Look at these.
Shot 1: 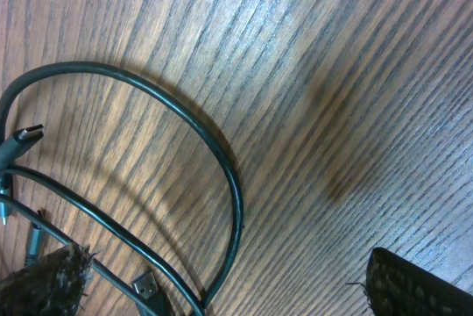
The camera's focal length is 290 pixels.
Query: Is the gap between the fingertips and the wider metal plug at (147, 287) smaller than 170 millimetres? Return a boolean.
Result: True
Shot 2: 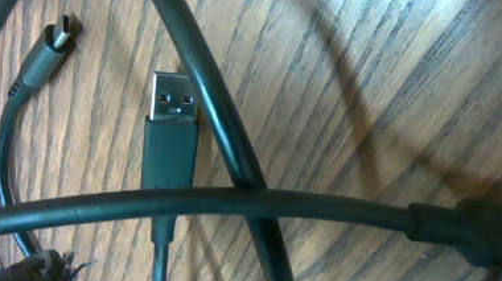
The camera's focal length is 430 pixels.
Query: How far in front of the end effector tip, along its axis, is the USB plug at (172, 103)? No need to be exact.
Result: 35 millimetres.
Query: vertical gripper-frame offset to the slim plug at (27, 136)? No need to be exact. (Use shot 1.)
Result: 26 millimetres up.
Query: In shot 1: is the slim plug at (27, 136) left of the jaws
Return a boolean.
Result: True
